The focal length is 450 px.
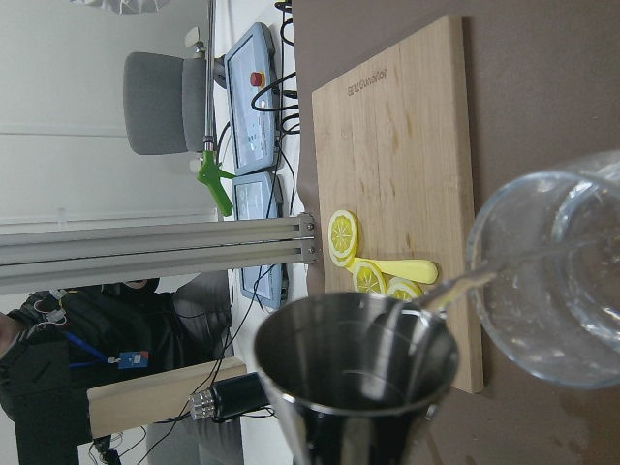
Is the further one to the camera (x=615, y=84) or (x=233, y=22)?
(x=233, y=22)

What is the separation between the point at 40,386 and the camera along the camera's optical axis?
3.315 feet

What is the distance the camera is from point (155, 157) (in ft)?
7.942

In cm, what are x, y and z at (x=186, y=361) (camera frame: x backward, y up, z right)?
(-149.0, -41.9, -41.0)

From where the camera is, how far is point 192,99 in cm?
202.6

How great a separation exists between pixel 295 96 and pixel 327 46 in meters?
0.182

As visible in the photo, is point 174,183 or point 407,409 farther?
point 174,183

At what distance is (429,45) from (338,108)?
0.503ft

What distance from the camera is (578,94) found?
1.013ft

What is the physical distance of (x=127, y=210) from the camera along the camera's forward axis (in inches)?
92.54

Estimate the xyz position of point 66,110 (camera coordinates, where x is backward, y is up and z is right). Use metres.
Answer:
(-2.208, 0.611, -1.199)

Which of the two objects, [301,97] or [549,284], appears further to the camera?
[301,97]

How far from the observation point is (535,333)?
0.152 meters

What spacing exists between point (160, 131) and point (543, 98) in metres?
1.933

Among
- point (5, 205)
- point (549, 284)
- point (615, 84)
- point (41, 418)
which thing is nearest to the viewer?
point (549, 284)

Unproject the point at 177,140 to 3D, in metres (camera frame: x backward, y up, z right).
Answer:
(-2.072, 0.433, -0.610)

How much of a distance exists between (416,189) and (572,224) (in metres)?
0.278

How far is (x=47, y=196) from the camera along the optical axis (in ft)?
7.132

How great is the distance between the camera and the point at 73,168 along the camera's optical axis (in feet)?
7.310

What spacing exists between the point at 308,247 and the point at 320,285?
0.184 ft

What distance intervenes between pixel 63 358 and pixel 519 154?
105.9 centimetres

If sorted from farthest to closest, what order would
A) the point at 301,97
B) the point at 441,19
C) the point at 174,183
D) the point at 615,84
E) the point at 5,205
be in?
the point at 174,183 > the point at 5,205 > the point at 301,97 > the point at 441,19 > the point at 615,84

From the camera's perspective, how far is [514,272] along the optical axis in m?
0.161
